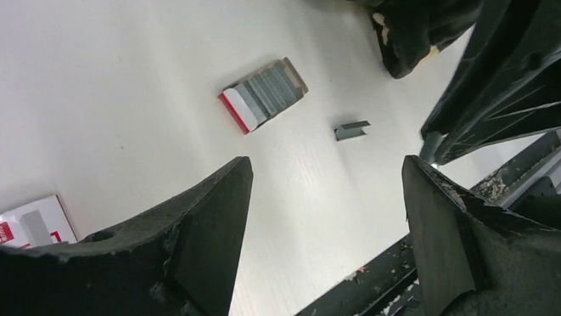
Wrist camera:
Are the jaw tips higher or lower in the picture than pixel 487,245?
higher
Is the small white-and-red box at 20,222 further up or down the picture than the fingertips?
down
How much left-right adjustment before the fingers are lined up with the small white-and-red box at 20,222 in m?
0.163 to the left
